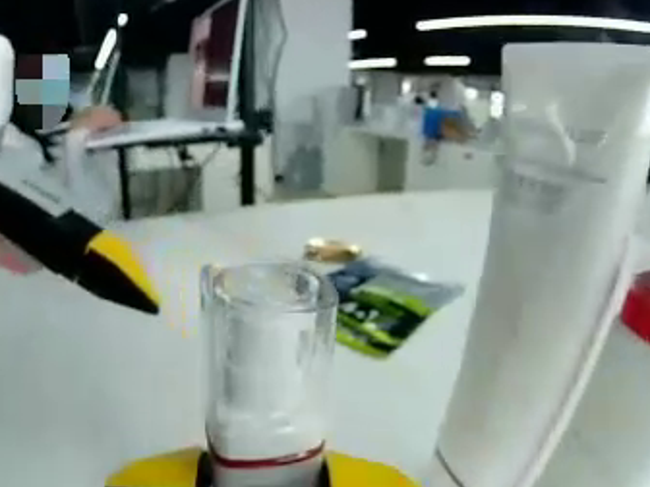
- estimated depth of the spot at <269, 439>: 3.2 in
- excess range of the spot at <385, 142> relative to the spot at <606, 138>: 140.2 in
- the spot at <364, 308> depth (from camera): 13.2 in
- camera-nearest of the spot at <438, 182> and the spot at <378, 335>: the spot at <378, 335>
- distance camera to the spot at <76, 163>: 25.4 in
- Distance (the spot at <364, 308>, the spot at <438, 182>): 102.7 in
